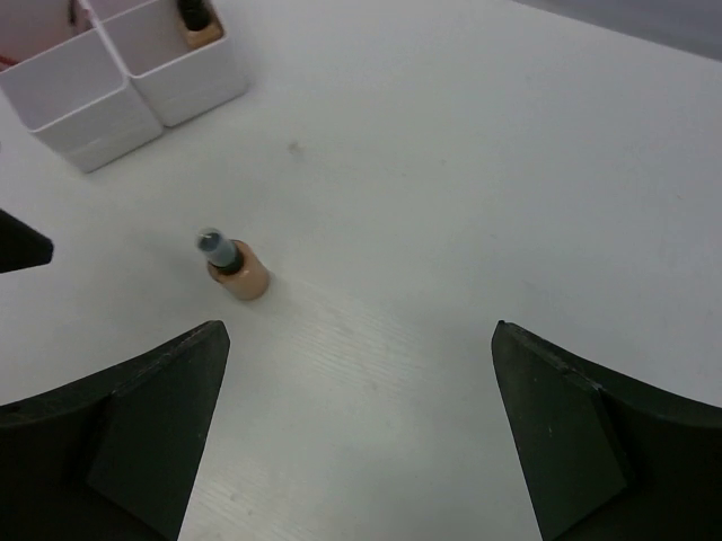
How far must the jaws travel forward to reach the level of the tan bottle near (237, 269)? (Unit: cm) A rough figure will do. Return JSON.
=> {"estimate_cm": 14}
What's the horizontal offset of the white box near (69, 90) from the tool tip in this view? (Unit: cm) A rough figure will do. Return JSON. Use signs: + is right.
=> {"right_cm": -26}
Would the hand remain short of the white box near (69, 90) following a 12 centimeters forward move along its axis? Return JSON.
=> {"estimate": true}
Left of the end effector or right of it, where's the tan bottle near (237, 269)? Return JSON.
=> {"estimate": "left"}
